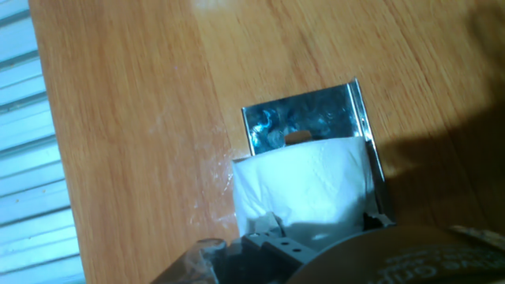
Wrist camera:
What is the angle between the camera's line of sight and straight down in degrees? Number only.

11

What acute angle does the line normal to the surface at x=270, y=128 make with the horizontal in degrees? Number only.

88

